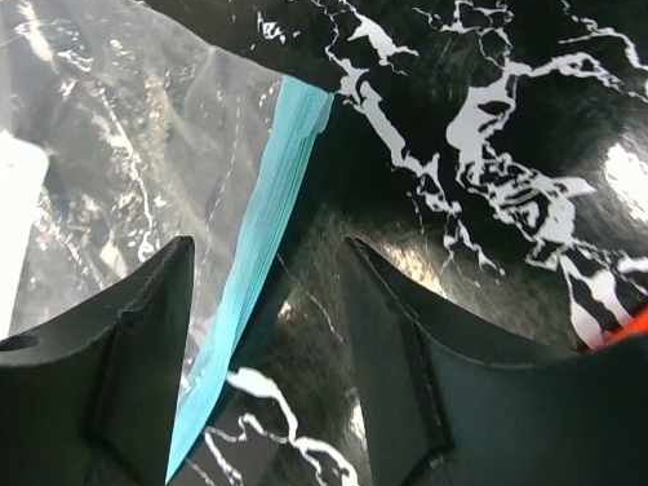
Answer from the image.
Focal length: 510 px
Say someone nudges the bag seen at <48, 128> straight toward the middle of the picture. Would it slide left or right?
right

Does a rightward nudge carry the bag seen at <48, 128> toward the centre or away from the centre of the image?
toward the centre

